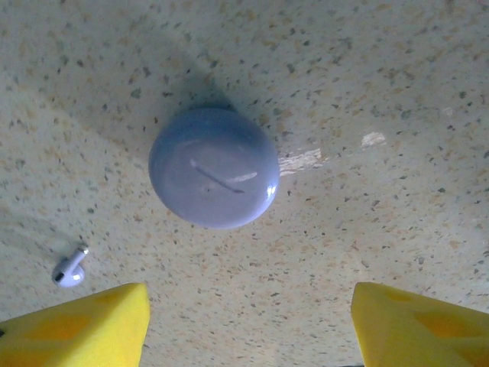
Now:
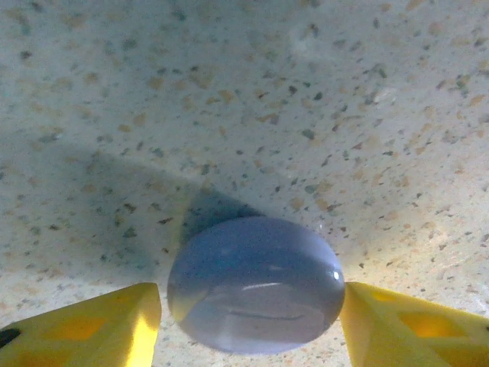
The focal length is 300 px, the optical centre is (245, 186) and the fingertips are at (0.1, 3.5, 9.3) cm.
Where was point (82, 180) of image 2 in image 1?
[122, 32]
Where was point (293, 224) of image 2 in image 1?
[259, 129]
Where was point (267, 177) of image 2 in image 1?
[252, 89]
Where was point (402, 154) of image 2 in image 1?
[343, 111]
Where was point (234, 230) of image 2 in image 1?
[218, 114]
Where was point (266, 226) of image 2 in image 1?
[242, 120]
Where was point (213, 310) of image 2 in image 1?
[182, 159]
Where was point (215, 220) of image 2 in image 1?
[204, 106]
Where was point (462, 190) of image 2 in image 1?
[370, 156]
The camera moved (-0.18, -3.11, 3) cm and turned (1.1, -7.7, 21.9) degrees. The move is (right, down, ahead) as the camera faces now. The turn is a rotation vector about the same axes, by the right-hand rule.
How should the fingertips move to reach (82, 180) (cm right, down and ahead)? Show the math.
In image 1: (122, 32)
Lens distortion: small
Corrected for the turn = (122, 32) rotated by (-1.1, 7.7, -21.9) degrees = (123, 93)
Shift in y = 93 − 180 = -87 px
Pixels from centre = 93 − 186 = -93 px
Depth = (focal length × move down − pixels from centre × move ahead) / shift = (300 × (-3.11) − (-93) × 3) / (-87) = (-933 − (-279)) / (-87) = -654 / (-87) = 7.5 cm
Right of the camera = (x − centre x) × depth / focal length = (82 − 245) × 7.5 / 300 = -4.1 cm
Down from the camera = (y − centre y) × depth / focal length = (180 − 186) × 7.5 / 300 = -0.1 cm
From the fingertips = (right, down, depth) − fingertips = (-4.1, -0.1, 7.5) − (0.1, 3.5, 9.3) = (-4.2, -3.6, -1.8) cm
Would the fingertips close on that exact spot? no
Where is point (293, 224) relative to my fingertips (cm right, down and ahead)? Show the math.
In image 1: (259, 129)
Lens distortion: small
Corrected for the turn = (259, 129) rotated by (-1.1, 7.7, -21.9) degrees = (277, 125)
Shift in y = 125 − 224 = -99 px
Pixels from centre = 125 − 186 = -61 px
Depth = (focal length × move down − pixels from centre × move ahead) / shift = (300 × (-3.11) − (-61) × 3) / (-99) = (-933 − (-183)) / (-99) = -750 / (-99) = 7.6 cm
Right of the camera = (x − centre x) × depth / focal length = (293 − 245) × 7.6 / 300 = 1.2 cm
Down from the camera = (y − centre y) × depth / focal length = (224 − 186) × 7.6 / 300 = 1.0 cm
From the fingertips = (right, down, depth) − fingertips = (1.2, 1.0, 7.6) − (0.1, 3.5, 9.3) = (1.1, -2.5, -1.7) cm
Would the fingertips close on that exact spot? no
